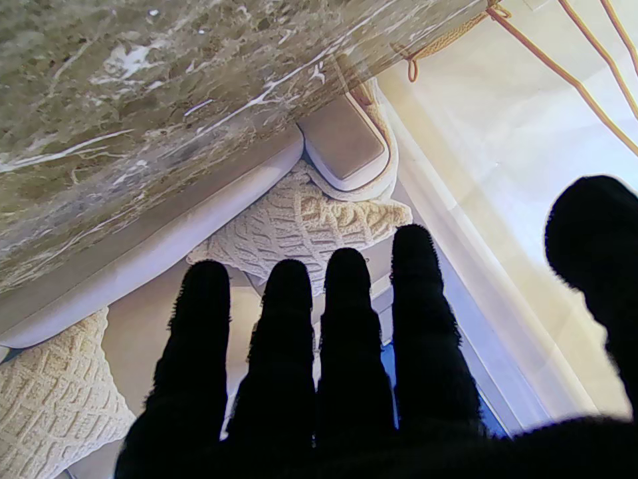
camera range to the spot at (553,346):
45.9 cm
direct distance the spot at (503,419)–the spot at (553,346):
11.4 cm
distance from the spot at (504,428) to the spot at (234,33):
51.8 cm
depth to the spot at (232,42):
23.5 cm
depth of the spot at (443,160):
49.4 cm
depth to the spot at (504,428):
45.0 cm
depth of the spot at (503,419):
45.2 cm
